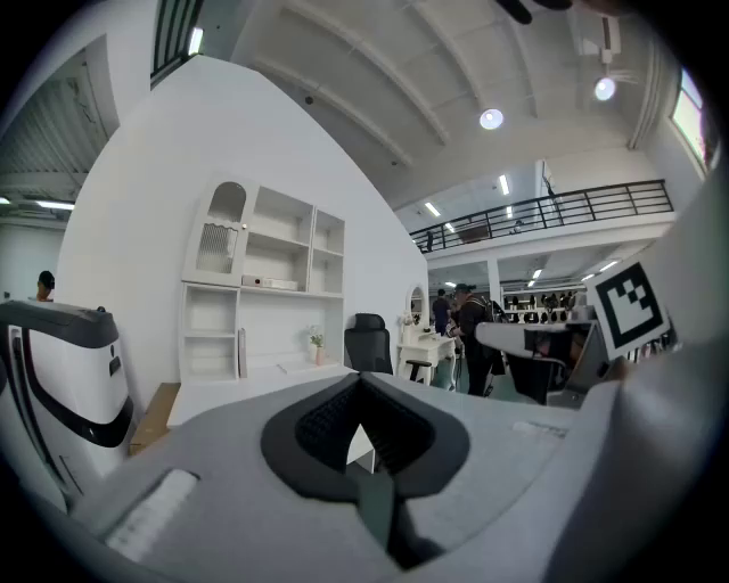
[request] Which one is more distant from the lens: the point at (244,383) or the point at (257,169)?
[reply] The point at (257,169).
[request] Give an estimate of the distance between the point at (325,300) and the point at (240,150). [meters] A rough figure will do.
[reply] Roughly 1.44 m.
[request] Which is closer: the point at (261,379), the point at (341,157)?
[reply] The point at (261,379).
[request] Distance of the point at (240,150) from the lens? [meters] A rough figure will do.
[reply] Roughly 0.97 m.
[request] What's the range from the camera to the point at (325,300)? [meters] A rough figure will do.
[reply] Roughly 1.45 m.
[request] What distance is the point at (316,308) from the camera at? [meters] A rough figure will do.
[reply] Roughly 1.39 m.
